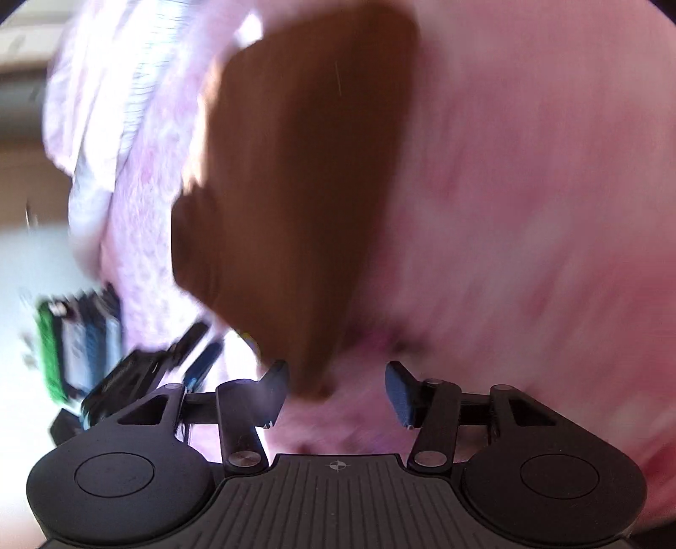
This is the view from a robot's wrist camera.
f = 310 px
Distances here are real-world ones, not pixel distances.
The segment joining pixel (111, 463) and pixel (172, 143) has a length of 57.0 centimetres.
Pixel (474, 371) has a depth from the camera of 14.9 centimetres.
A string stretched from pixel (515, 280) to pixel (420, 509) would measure 13.9 centimetres.
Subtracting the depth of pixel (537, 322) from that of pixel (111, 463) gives -10.0 centimetres.
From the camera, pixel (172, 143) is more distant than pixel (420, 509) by 41.6 centimetres.
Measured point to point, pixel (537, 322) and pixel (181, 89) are 61.5 centimetres apart.
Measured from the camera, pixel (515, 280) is 14.8 centimetres away.
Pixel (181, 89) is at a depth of 42.6 centimetres.
